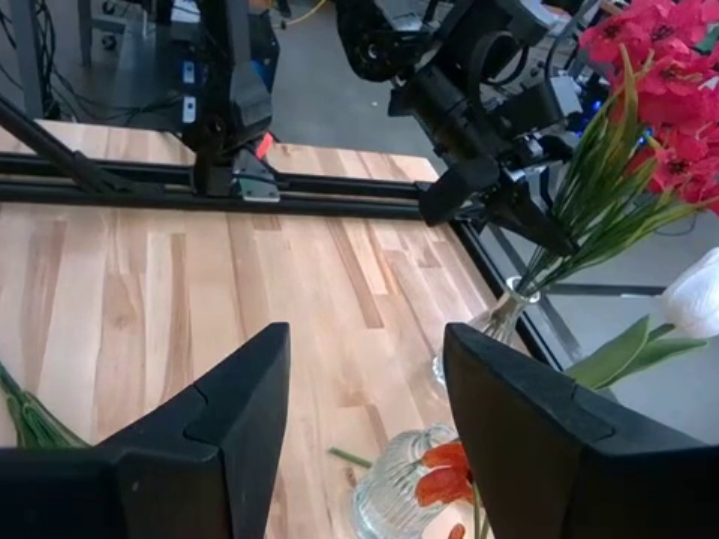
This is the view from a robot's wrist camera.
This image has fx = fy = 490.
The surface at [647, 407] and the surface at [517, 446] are 213.1 cm apart.
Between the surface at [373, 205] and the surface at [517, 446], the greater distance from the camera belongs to the surface at [373, 205].
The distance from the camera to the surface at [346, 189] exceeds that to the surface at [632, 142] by 39.9 cm.
